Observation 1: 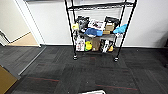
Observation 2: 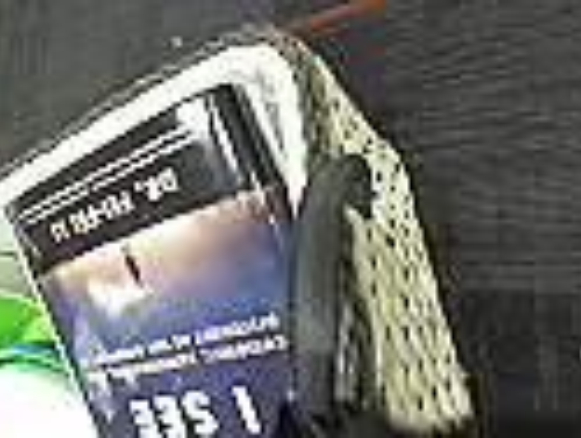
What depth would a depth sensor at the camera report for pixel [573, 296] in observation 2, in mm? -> 265 mm
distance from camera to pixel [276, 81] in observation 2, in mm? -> 184 mm
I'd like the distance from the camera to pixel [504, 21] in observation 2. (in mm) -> 312 mm
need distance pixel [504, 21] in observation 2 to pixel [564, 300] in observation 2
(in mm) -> 198 mm
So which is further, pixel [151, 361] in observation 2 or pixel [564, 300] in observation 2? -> Pixel [564, 300] in observation 2
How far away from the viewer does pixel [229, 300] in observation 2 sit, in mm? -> 178 mm
